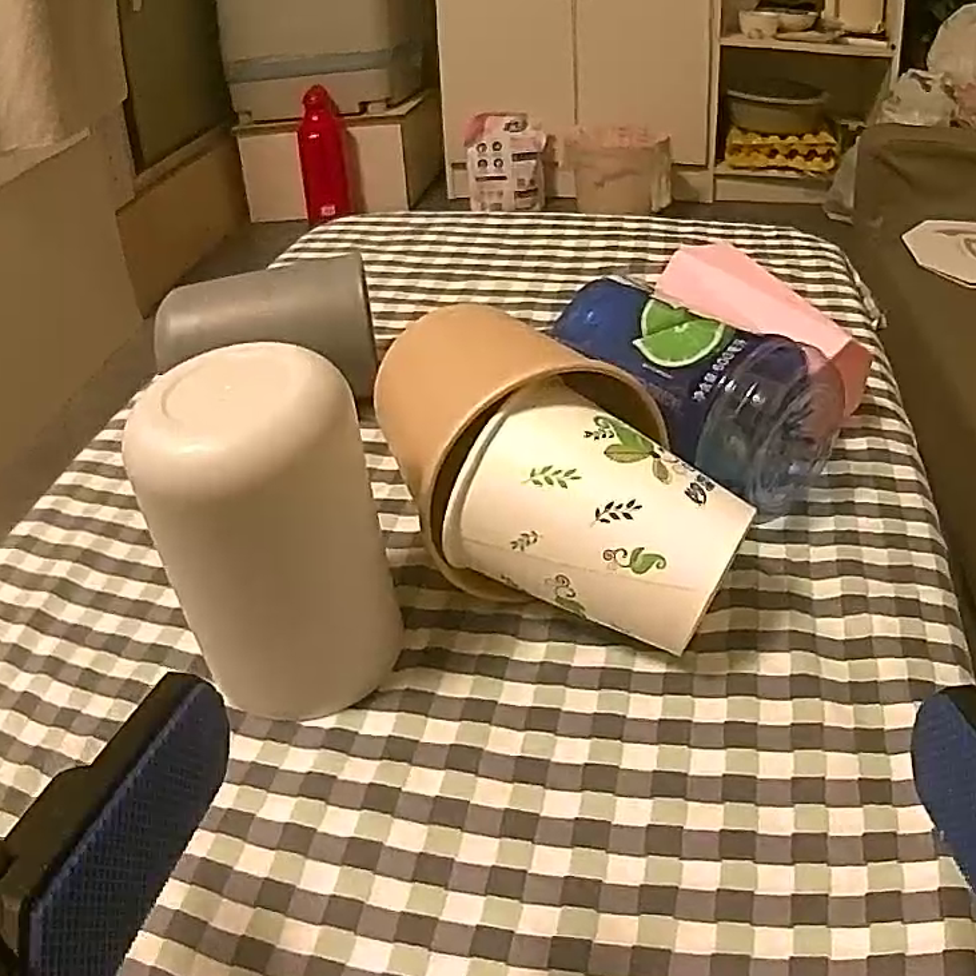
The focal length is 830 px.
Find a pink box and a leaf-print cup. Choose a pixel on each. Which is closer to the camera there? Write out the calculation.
Pink box: pixel (710, 281), depth ≈ 36.5 cm
Leaf-print cup: pixel (562, 504), depth ≈ 23.8 cm
Comparison: 23.8 < 36.5
Closer: leaf-print cup
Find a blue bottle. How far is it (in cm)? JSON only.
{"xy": [748, 401], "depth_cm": 28.1}
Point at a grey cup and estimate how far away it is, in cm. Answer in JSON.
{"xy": [310, 305], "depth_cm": 34.9}
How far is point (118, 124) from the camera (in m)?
1.505
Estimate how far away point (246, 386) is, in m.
0.211
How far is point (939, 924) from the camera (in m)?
0.175
